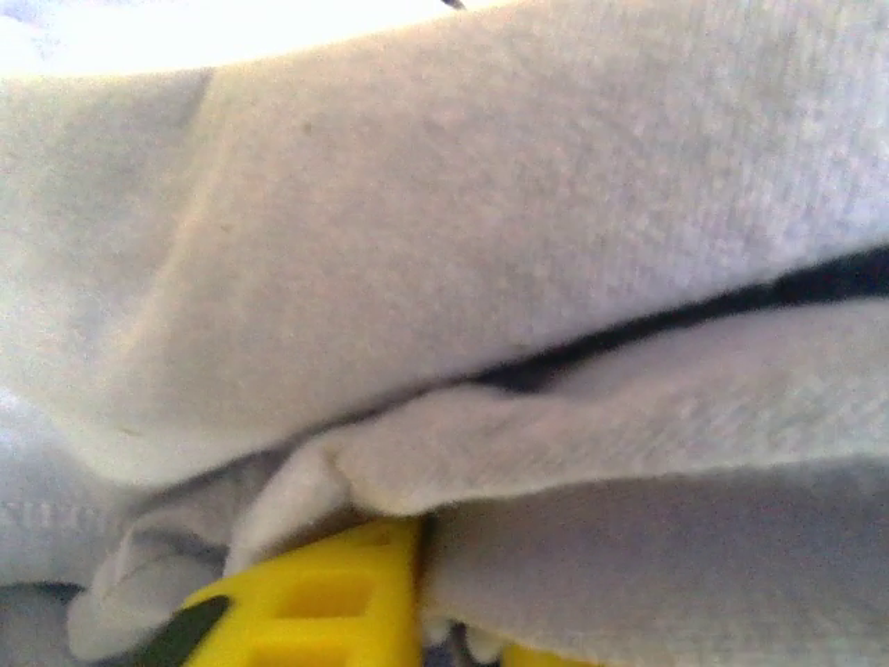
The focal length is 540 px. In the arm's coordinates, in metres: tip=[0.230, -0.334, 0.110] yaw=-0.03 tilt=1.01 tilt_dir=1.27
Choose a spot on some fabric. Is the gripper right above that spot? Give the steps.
Fabric: at (272, 257)
Spot straight below the gripper: (459, 532)
Offset right in the picture: about -0.038 m
Offset up in the picture: about 0.029 m
Picture right, in the arm's axes = (cos(yaw), sin(yaw)) = (cos(-0.03), sin(-0.03)) = (1.000, -0.030)
Picture up, in the arm's axes = (-sin(yaw), cos(yaw)) = (0.030, 1.000)
Move = offset right * picture right + offset up * picture up = -0.038 * (1.000, -0.030) + 0.029 * (0.030, 1.000) = (-0.037, 0.030) m
Goal = tip + move = (0.230, -0.334) + (-0.037, 0.030) = (0.193, -0.304) m
Distance to move = sqrt((-0.037)^2 + 0.030^2) = 0.048 m
Lined up (within 0.02 m)? 0.048 >= 0.02, so no
